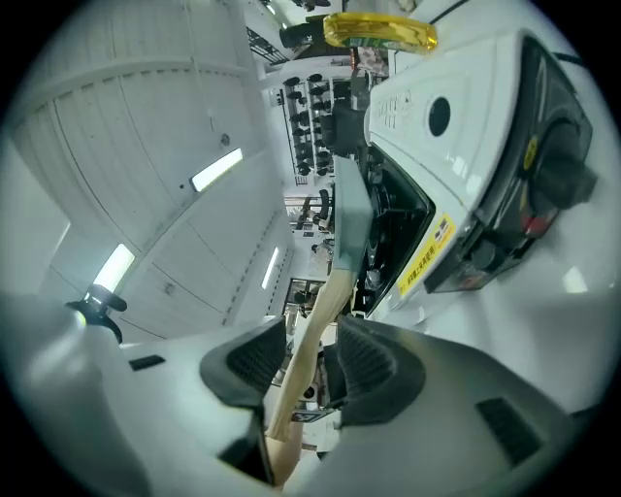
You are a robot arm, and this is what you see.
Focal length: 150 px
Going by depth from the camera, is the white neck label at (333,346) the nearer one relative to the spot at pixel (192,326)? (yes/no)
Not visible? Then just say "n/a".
n/a
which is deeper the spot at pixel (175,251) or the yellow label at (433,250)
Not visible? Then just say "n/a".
the spot at pixel (175,251)
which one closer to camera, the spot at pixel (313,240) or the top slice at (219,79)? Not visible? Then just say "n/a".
n/a
